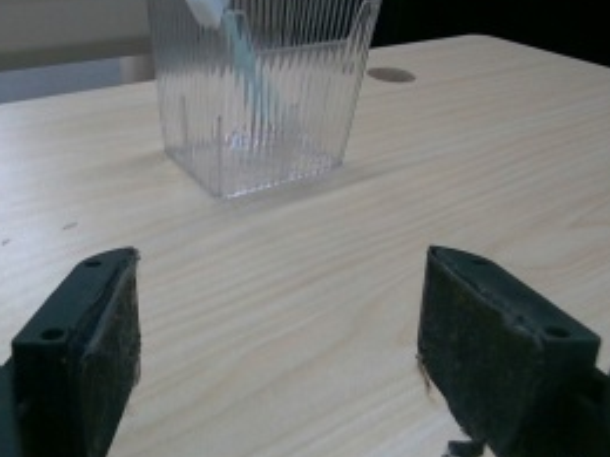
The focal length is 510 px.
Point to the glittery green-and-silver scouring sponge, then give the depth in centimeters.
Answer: not in the image
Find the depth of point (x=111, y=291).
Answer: ~8.2 cm
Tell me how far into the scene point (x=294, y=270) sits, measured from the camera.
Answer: ~25.1 cm
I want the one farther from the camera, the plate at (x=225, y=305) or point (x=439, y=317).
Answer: plate not visible
